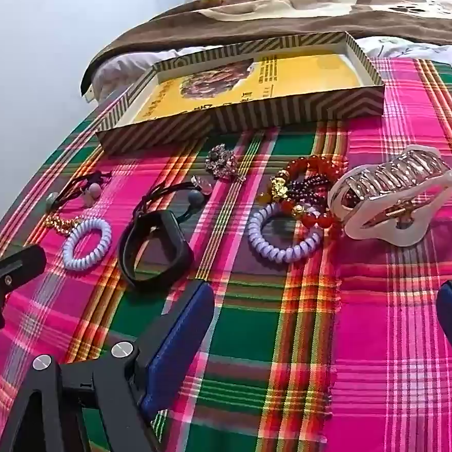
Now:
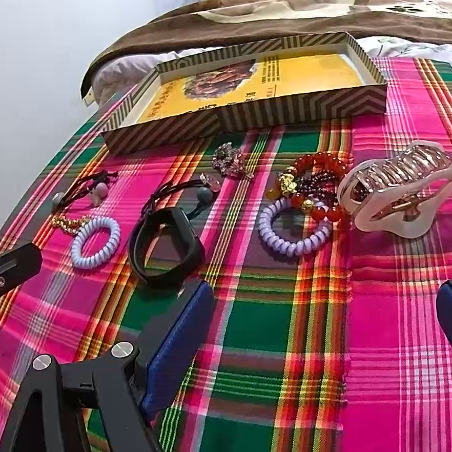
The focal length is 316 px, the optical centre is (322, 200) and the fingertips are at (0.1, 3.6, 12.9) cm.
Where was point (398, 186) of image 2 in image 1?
[391, 193]
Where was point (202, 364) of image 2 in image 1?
[189, 370]
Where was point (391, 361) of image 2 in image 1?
[378, 373]
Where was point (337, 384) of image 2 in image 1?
[322, 396]
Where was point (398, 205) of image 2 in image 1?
[392, 211]
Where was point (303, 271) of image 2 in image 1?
[291, 278]
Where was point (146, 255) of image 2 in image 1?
[136, 258]
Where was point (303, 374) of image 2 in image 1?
[288, 385]
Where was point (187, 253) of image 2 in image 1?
[175, 257]
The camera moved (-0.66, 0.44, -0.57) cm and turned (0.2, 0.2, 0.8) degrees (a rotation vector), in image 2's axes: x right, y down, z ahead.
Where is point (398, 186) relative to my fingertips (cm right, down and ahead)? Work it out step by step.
Same point in image 1: (391, 193)
Lens distortion: small
Without the rotation = (391, 193) rotated by (-0.2, -0.2, -0.8) degrees = (390, 193)
Parallax in x = 390 - 398 = -8 px, too small to triangulate
Estimated depth ≈ 17.8 cm
Right of the camera = (x - centre x) · depth / focal length = (398 - 322) · 17.8 / 316 = 4.3 cm
Down from the camera = (y - centre y) · depth / focal length = (186 - 200) · 17.8 / 316 = -0.8 cm
From the fingertips = (right, down, depth) - fingertips = (4.3, -0.8, 17.8) - (0.1, 3.6, 12.9) = (4.2, -4.4, 4.9) cm
Between the fingers? no
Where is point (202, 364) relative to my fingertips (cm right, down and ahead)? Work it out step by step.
Same point in image 1: (189, 370)
Lens distortion: too large to triangulate
Estimated depth ≈ 15.1 cm
Right of the camera ≈ -6.7 cm
Down from the camera ≈ 9.2 cm
From the fingertips = (right, down, depth) - fingertips = (-6.7, 9.2, 15.1) - (0.1, 3.6, 12.9) = (-6.8, 5.6, 2.2) cm
Between the fingers? no
